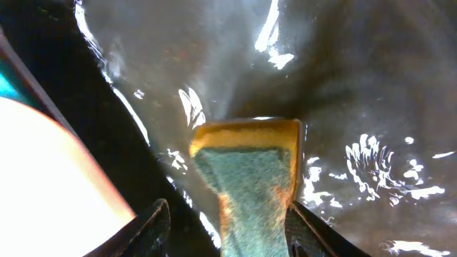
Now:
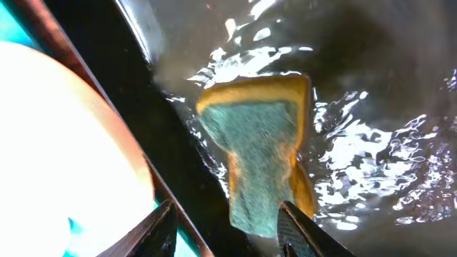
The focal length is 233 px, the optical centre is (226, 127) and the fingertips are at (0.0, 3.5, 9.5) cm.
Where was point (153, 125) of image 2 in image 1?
[134, 176]
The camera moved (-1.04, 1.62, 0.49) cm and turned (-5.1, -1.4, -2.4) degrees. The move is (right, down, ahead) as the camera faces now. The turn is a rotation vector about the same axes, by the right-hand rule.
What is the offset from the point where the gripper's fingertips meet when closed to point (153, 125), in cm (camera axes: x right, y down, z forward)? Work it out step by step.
In image 1: (134, 176)
Lens distortion: small
Without the rotation = (134, 176) rotated by (5.1, 1.4, 2.4) degrees = (140, 151)
Parallax in y = 151 - 125 = 26 px
Pixels from centre = 151 - 127 = 24 px
Depth = (focal length * move down - pixels from centre * move ahead) / parallax = (233 * 1.62 - 24 * 0.49) / 26 = (377.46 - 11.76) / 26 = 365.7 / 26 = 14.1 cm
Right of the camera = (x - centre x) * depth / focal length = (153 - 226) * 14.1 / 233 = -4.4 cm
Down from the camera = (y - centre y) * depth / focal length = (125 - 127) * 14.1 / 233 = -0.1 cm
Offset = (right, down, depth) - fingertips = (-4.4, -0.1, 14.1) - (0.0, 3.5, 9.5) = (-4.4, -3.6, 4.6) cm
If I closed now, would that point be between the fingertips? no
